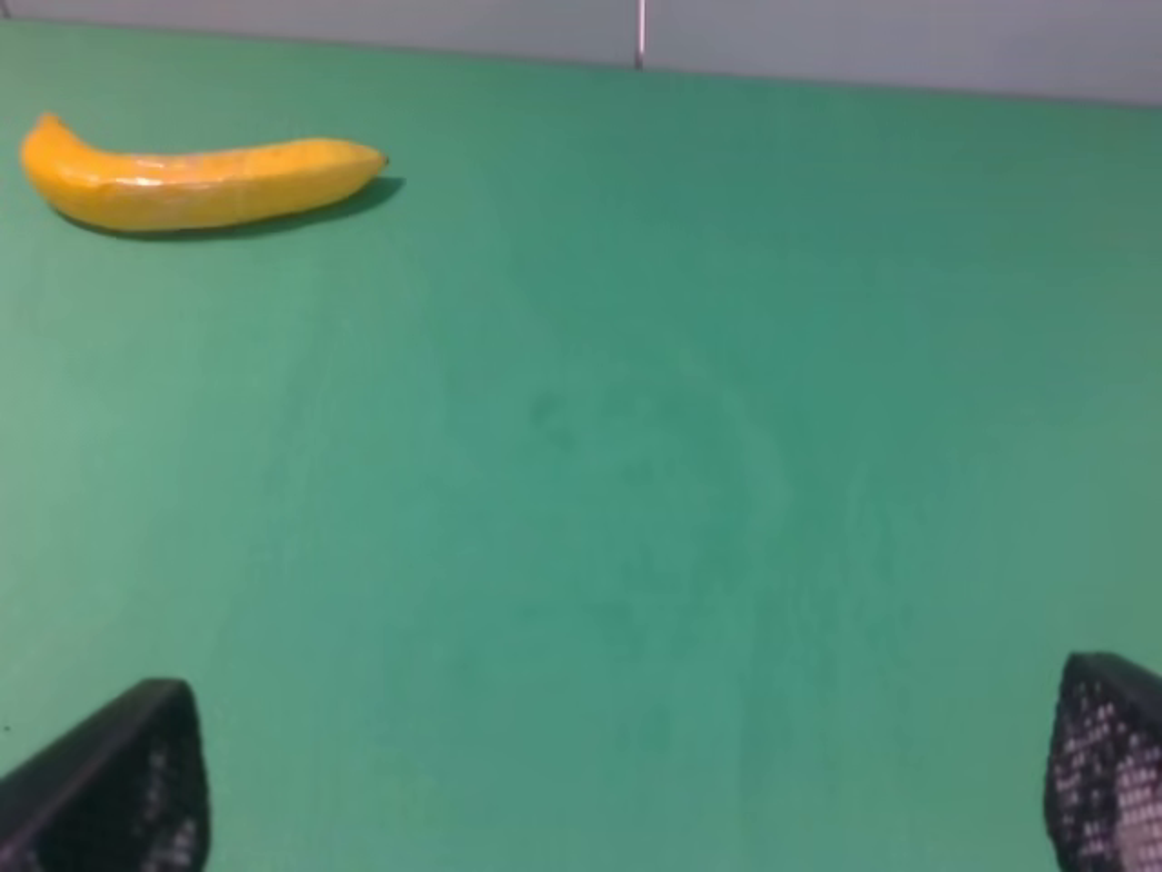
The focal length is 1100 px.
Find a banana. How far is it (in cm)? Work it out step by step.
Pixel: (215, 189)
Opposite edges: (24, 167), (350, 196)
Apparent size = √((350 - 24)² + (196 - 167)²) = 327 px
Real size ≈ 16.2 cm
Distance = focal length · real size / apparent size = 1100 · 16.2 / 327 = 54.5 cm
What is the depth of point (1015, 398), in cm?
49.9
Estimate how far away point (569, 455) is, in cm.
47.2
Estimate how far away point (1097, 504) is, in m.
0.460
